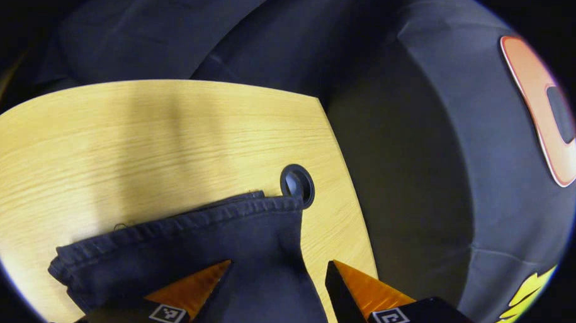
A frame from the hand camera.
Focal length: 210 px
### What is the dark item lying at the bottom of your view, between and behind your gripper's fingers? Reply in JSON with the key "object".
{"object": "folded dark cloth"}

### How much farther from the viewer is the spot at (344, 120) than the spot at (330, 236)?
~78 mm.

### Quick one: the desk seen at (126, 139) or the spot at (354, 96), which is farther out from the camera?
The spot at (354, 96).

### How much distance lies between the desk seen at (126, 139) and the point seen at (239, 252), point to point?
~134 mm.

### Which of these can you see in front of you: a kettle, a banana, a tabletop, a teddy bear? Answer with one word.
Tabletop

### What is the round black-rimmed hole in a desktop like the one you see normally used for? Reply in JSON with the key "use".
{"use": "passing cables through the desktop"}

